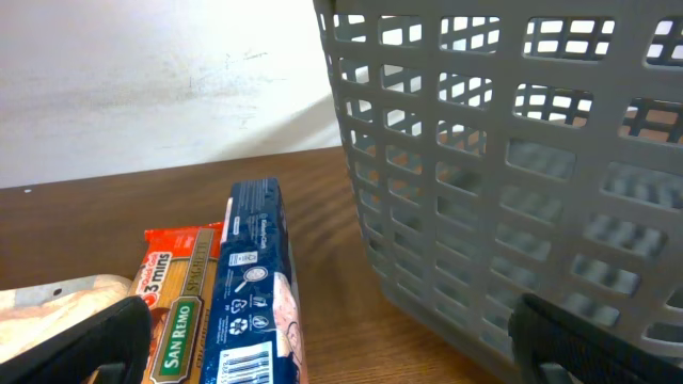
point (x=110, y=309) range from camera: 0.08 meters
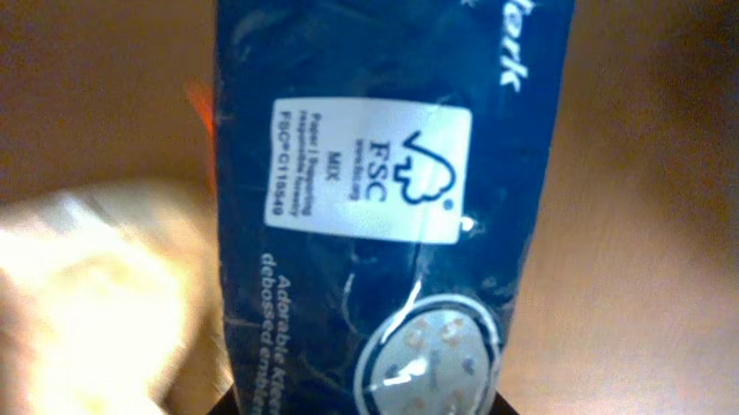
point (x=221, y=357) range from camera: 0.25 meters
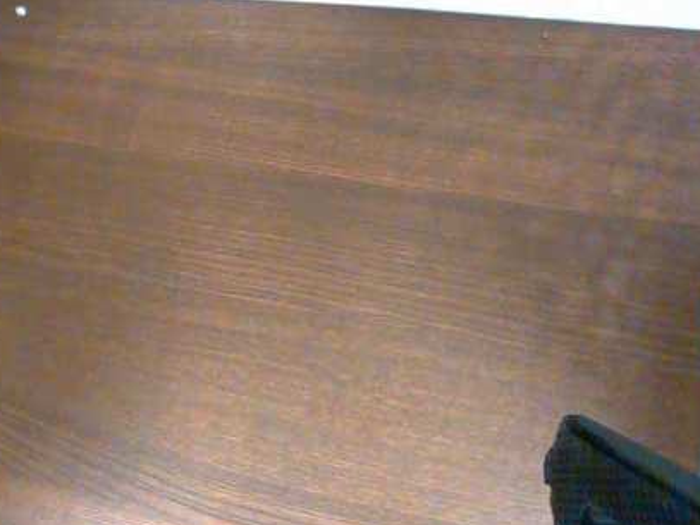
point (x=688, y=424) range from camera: 0.40 meters
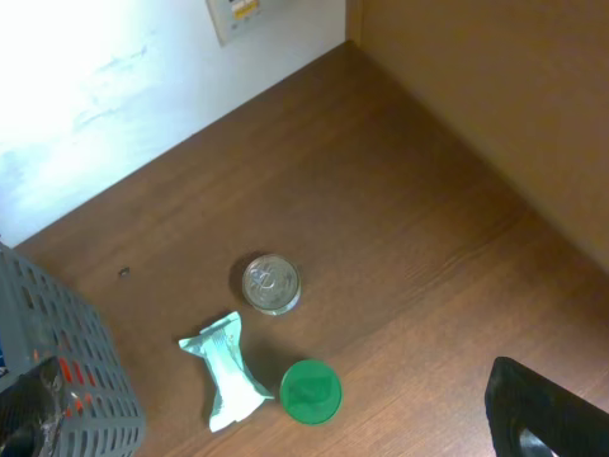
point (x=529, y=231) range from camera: 0.58 meters
